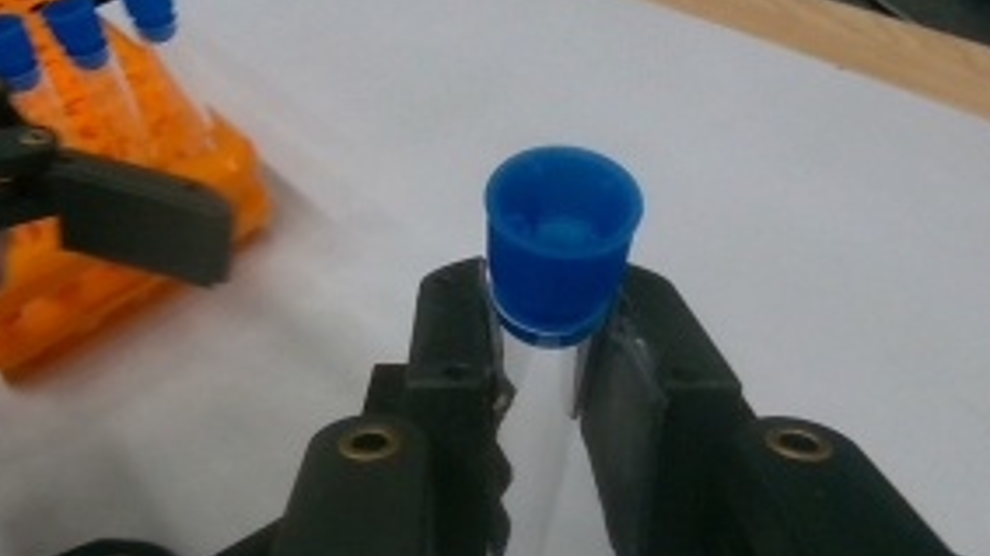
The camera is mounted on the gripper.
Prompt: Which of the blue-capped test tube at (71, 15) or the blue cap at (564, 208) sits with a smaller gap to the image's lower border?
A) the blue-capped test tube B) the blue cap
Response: B) the blue cap

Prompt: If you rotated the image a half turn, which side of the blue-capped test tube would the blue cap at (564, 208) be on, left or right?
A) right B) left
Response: B) left

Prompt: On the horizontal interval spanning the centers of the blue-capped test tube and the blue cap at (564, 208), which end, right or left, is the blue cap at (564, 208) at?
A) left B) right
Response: B) right

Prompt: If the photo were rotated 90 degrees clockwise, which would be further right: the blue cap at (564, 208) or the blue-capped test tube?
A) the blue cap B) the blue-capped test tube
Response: B) the blue-capped test tube

